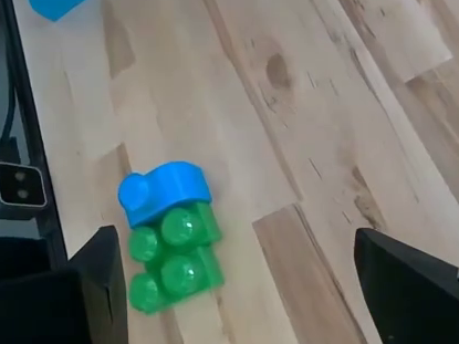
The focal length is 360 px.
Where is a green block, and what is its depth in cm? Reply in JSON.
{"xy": [169, 242], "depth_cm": 25.4}
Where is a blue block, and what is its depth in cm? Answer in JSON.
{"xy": [171, 186], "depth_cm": 26.0}
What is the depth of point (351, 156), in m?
0.254
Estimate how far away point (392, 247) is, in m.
0.089
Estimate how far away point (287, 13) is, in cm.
29.1
